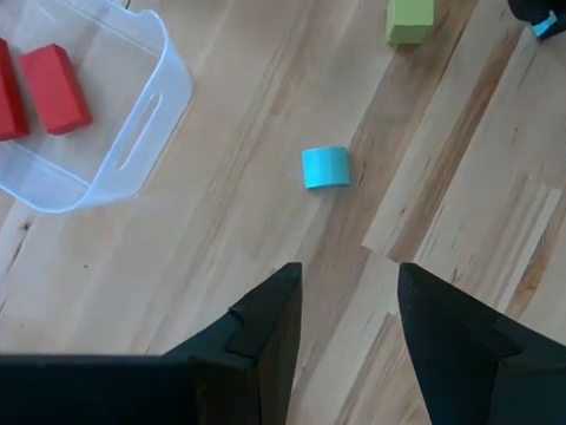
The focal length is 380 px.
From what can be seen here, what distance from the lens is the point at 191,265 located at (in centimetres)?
31.9

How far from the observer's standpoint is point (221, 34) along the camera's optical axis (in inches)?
12.54

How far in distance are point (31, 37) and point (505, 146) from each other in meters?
0.398

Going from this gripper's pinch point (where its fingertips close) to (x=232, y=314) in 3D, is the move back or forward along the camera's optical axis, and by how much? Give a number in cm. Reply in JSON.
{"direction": "back", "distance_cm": 3.4}

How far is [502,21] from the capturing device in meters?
0.300

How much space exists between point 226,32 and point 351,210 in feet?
0.583

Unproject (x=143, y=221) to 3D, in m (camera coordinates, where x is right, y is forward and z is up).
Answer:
(-0.112, 0.323, -0.007)

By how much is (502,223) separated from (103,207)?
329 mm

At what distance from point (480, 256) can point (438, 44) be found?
0.179 metres

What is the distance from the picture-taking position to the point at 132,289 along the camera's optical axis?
0.323m

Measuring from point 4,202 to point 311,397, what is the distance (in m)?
0.297

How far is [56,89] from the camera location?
0.311 m

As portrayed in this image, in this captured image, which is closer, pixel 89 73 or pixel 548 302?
pixel 548 302

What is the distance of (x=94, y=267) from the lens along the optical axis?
1.068ft

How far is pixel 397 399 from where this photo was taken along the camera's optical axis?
1.000 feet

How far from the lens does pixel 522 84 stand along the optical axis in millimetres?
298

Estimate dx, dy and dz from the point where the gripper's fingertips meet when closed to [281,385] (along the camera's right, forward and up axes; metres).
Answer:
(-0.022, -0.034, -0.013)

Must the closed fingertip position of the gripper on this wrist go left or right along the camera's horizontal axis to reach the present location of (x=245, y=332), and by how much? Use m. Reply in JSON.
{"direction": "left", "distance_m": 0.028}

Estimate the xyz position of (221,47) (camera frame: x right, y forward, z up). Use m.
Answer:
(-0.050, 0.319, 0.134)

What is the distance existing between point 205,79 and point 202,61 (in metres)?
0.015

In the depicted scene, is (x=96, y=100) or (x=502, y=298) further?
(x=96, y=100)

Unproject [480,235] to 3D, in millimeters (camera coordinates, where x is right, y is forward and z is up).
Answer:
(163, 300, -19)

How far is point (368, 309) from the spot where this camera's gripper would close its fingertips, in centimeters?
21.4

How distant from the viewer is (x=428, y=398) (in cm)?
8.3
